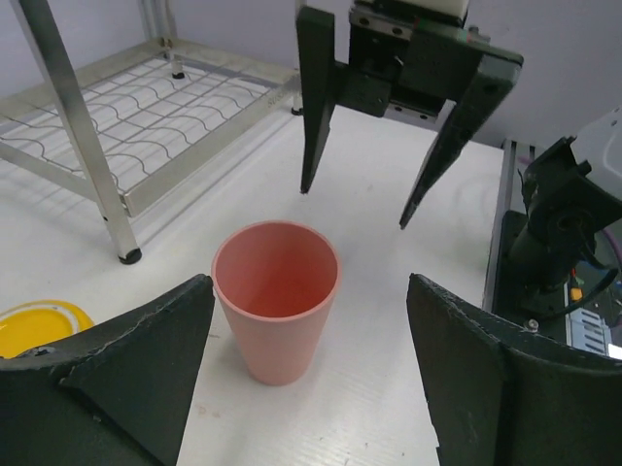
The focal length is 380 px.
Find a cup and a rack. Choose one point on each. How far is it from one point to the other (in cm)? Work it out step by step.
Cup: at (277, 269), depth ≈ 31.3 cm
Rack: at (123, 126), depth ≈ 59.4 cm
Difference across the image ≈ 33.4 cm
Depth difference = 59.4 - 31.3 = 28.1 cm
Distance = sqrt(difference across the image^2 + depth difference^2) = sqrt(33.4^2 + 28.1^2) = 43.6 cm
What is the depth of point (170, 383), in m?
0.104
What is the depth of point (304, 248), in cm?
29.3
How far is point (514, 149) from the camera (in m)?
0.626
